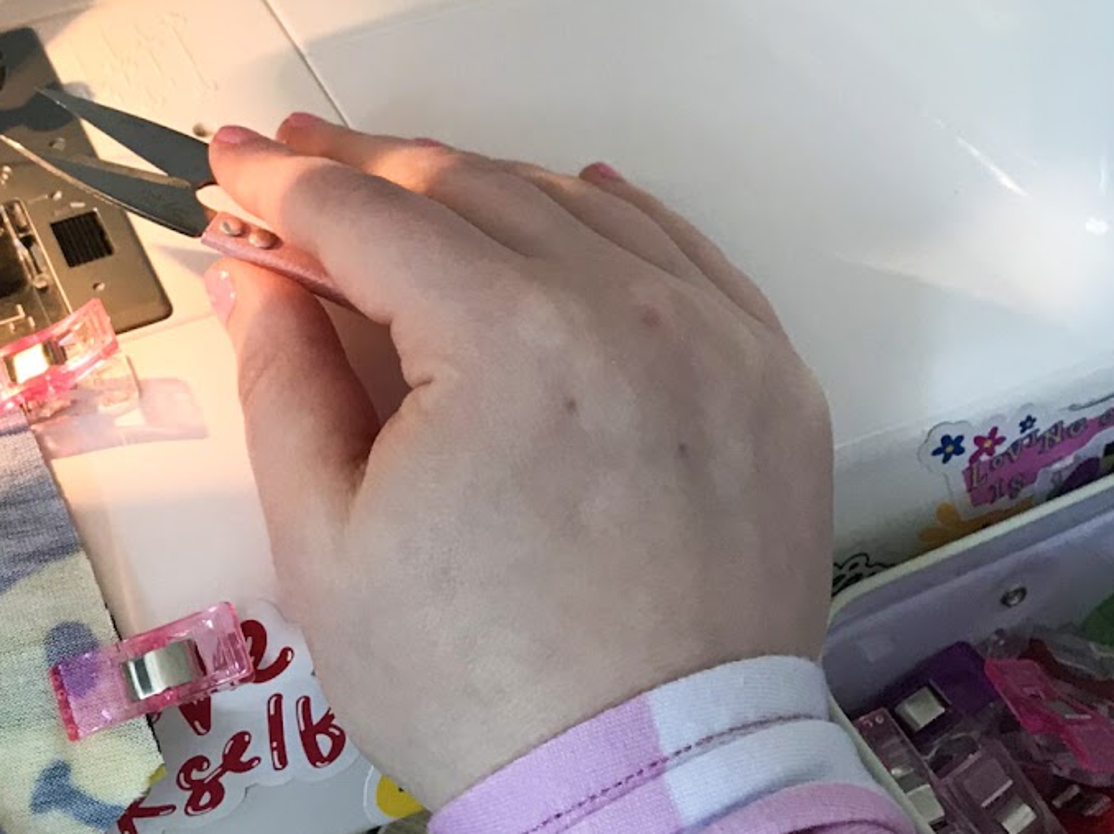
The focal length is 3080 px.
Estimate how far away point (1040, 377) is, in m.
0.49
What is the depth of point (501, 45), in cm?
53.9
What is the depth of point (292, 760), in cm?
45.0
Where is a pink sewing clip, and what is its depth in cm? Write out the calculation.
Location: (152, 670)
Edge pixels: (58, 704), (247, 637)
Size in the image = sqrt((247 - 58)^2 + (704 - 637)^2) = 201 px
Actual size: about 2.8 cm
Distance = focal length * actual size / size in the image = 3080 * 2.8 / 201 = 42.9 cm
